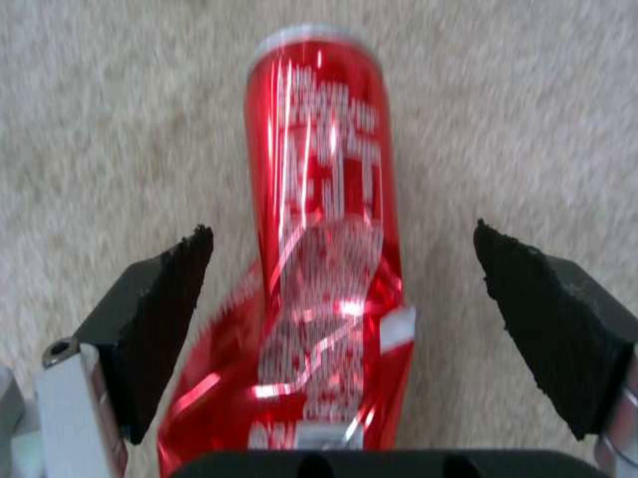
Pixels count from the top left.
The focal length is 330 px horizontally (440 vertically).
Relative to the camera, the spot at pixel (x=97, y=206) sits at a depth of 14.8 cm.
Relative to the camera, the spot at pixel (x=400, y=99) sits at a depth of 16.0 cm.
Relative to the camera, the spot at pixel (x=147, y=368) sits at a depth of 8.1 cm.
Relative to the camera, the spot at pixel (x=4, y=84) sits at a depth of 16.8 cm.
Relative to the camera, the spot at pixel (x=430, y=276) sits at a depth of 14.3 cm.
